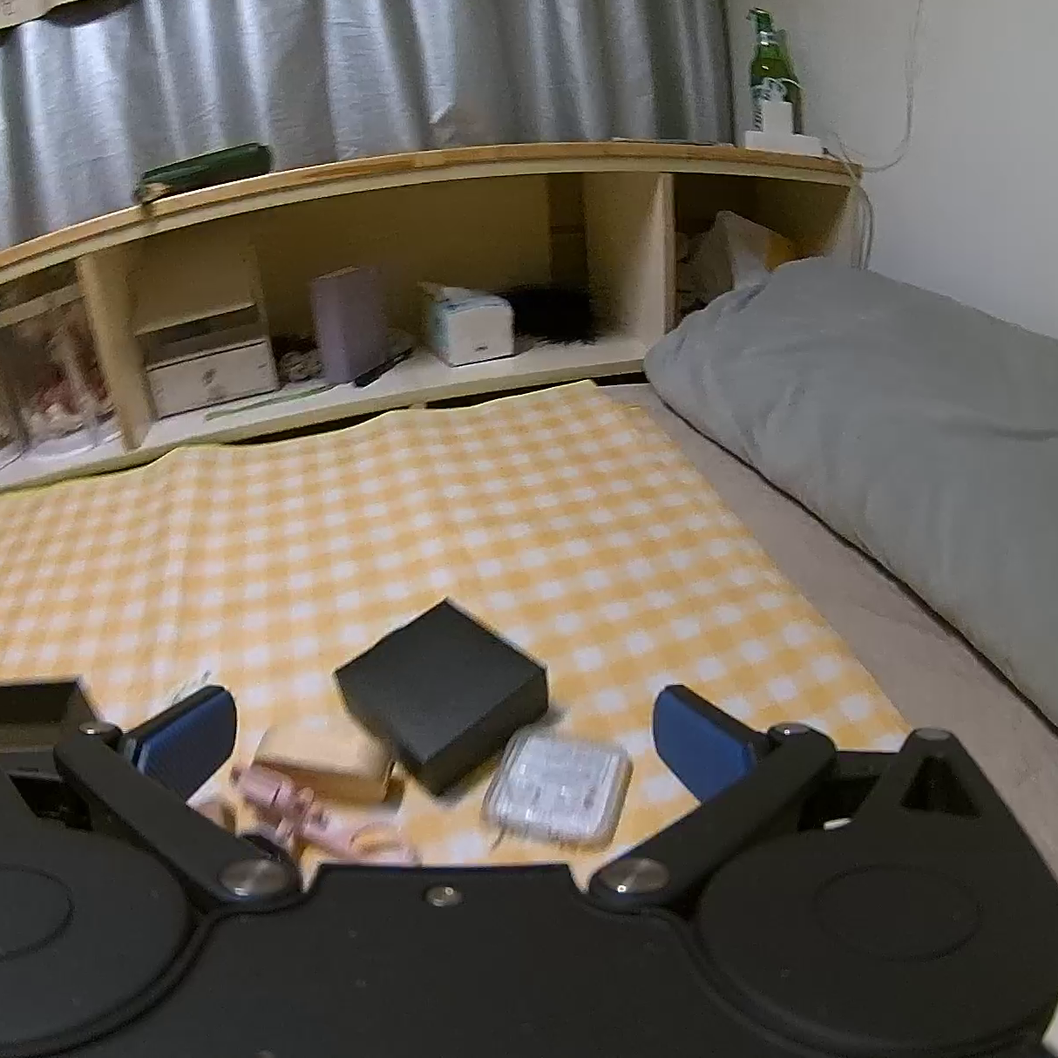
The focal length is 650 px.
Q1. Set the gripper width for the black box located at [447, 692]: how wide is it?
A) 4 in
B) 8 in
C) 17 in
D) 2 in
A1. A) 4 in

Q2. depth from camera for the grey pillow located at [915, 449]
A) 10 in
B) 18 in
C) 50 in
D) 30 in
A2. B) 18 in

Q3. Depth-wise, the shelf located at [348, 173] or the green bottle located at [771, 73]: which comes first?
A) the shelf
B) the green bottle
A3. A) the shelf

